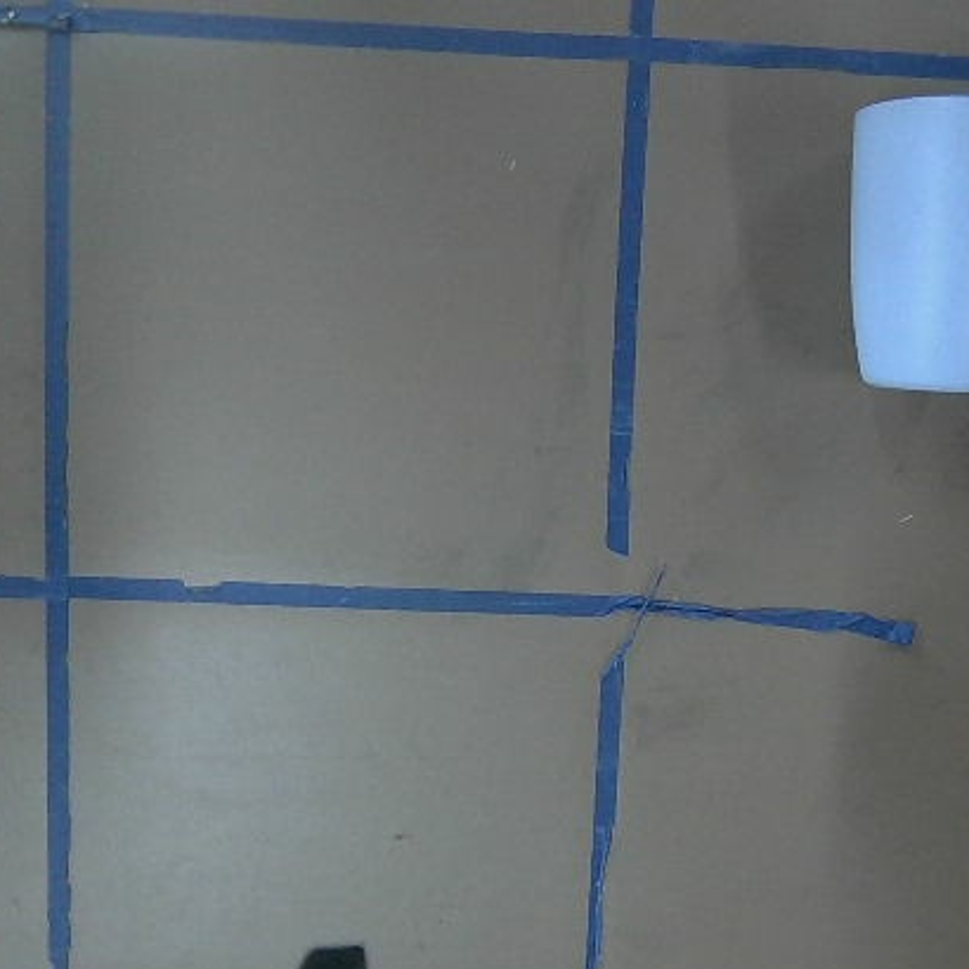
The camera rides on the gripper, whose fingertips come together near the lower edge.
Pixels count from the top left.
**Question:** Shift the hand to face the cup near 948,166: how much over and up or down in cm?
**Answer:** right 10.9, then up 18.1

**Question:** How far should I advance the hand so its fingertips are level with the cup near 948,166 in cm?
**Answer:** 26.5

